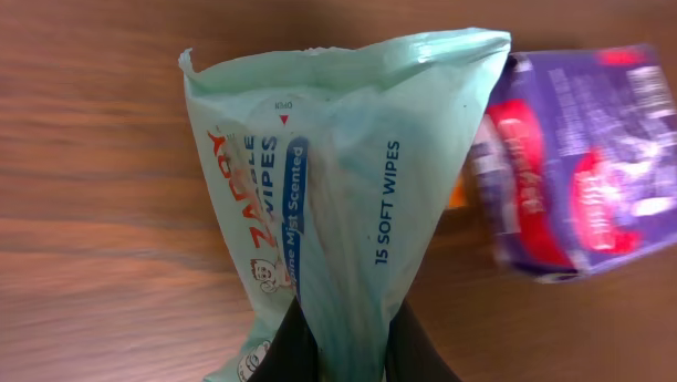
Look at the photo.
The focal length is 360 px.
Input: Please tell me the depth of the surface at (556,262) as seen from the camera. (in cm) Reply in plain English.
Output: Seen from the camera, the surface at (556,262) lies at a depth of 19 cm.
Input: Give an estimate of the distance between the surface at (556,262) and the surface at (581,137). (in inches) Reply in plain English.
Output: The surface at (556,262) and the surface at (581,137) sit about 3 in from each other.
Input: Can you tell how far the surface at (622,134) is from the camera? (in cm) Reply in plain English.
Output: From where the picture was taken, the surface at (622,134) is about 20 cm away.
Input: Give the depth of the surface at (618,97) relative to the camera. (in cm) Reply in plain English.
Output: Seen from the camera, the surface at (618,97) lies at a depth of 20 cm.
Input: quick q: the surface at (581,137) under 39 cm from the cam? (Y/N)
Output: Y
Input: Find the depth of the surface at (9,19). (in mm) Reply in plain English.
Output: In this image, the depth of the surface at (9,19) is roughly 165 mm.
